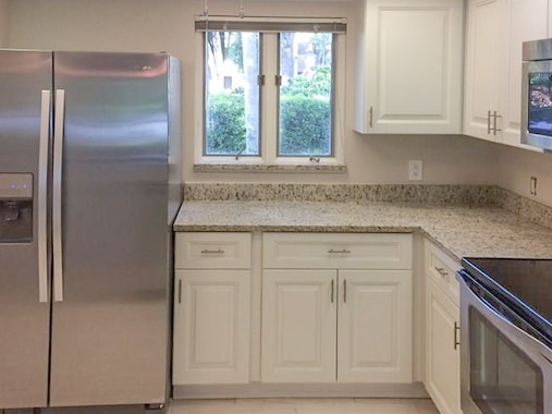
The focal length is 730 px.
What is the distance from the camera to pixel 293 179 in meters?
4.11

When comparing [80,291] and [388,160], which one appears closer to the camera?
[80,291]

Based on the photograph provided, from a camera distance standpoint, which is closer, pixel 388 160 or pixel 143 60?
pixel 143 60

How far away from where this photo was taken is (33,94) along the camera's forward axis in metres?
3.12

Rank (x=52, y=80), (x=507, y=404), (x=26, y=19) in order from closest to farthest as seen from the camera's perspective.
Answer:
(x=507, y=404)
(x=52, y=80)
(x=26, y=19)

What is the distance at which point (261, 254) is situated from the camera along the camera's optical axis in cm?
344

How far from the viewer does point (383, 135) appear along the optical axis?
4.09 m

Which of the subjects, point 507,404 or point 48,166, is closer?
point 507,404

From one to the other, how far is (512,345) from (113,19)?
9.10ft

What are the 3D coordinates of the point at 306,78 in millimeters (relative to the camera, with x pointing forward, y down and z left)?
(4093, -716, -171)

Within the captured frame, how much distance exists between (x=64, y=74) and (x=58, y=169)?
1.31ft

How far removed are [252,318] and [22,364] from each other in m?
1.03

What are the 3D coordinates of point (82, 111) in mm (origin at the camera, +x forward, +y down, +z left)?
(3138, -404, 820)

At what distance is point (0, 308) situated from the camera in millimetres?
3196

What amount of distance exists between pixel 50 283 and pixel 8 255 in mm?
214

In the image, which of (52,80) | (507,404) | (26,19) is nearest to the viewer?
(507,404)

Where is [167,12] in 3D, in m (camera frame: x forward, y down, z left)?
(3.96, -1.05, 0.58)

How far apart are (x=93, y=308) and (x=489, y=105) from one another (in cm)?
200

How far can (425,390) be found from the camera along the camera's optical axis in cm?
353

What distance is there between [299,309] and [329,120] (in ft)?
3.93

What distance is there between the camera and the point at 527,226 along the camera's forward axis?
11.1ft

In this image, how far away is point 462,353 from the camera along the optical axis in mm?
2683

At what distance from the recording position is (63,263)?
3.18 meters
